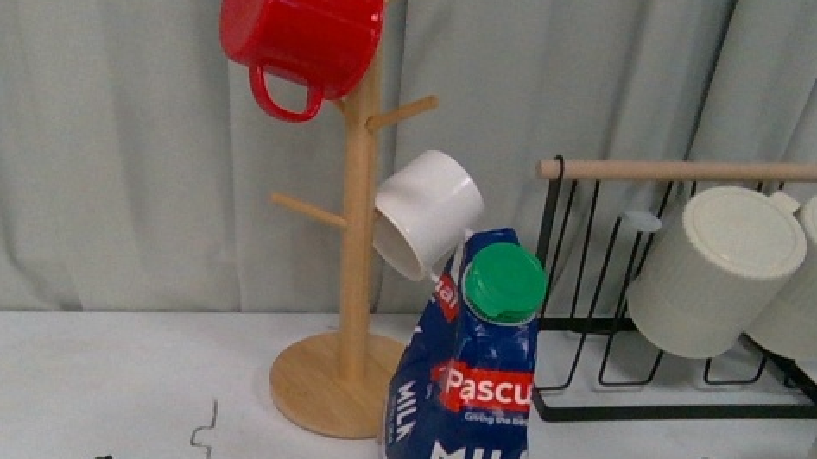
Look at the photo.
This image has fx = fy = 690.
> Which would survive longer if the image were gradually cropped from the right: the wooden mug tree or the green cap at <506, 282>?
the wooden mug tree
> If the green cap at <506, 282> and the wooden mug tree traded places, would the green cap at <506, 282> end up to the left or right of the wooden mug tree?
left
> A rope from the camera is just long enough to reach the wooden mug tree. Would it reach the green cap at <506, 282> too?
yes
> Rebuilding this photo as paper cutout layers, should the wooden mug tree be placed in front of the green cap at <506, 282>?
no
